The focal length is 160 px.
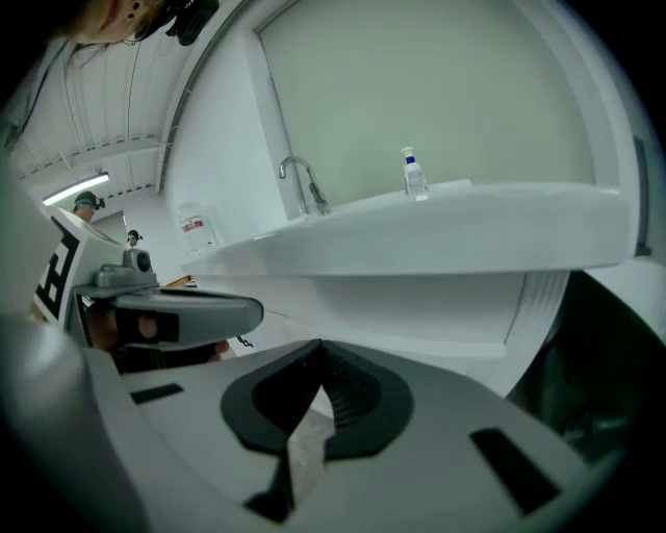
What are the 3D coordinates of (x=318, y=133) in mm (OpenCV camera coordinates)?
(-50, -669, 666)

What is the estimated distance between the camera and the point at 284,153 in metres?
0.750

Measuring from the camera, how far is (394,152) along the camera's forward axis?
0.552 metres

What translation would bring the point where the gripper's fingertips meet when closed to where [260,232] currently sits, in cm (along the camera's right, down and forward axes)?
(-42.1, -25.4, 82.6)

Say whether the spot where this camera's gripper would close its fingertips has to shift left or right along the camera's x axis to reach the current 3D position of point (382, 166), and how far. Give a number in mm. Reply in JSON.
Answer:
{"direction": "right", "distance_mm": 241}

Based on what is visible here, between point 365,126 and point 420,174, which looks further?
point 365,126

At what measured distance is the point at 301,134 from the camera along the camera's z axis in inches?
27.95

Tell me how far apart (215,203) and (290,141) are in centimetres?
85.6

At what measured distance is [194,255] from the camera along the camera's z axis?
1175 millimetres

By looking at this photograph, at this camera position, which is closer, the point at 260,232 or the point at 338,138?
the point at 338,138

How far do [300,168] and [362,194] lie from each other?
39.6 cm

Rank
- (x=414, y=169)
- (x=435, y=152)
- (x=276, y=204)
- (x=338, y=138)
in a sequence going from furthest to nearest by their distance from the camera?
(x=276, y=204) > (x=338, y=138) > (x=435, y=152) > (x=414, y=169)

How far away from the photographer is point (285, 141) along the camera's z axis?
749 mm

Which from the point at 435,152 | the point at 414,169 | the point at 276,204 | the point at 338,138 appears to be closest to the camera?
the point at 414,169

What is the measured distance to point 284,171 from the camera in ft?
1.541

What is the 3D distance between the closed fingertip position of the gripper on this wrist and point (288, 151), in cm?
98.9

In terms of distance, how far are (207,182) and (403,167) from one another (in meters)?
1.524

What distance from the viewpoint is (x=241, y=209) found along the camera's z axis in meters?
0.954

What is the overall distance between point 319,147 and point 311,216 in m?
0.413

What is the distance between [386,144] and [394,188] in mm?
200

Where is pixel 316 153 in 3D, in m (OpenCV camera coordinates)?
(-0.062, -0.579, 0.718)

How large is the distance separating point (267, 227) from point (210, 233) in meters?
0.886

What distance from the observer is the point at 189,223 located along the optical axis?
1.120 metres

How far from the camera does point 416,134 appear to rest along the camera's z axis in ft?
1.568

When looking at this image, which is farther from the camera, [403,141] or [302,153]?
[302,153]

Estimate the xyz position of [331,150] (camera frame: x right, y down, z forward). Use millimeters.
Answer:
(13, -564, 676)
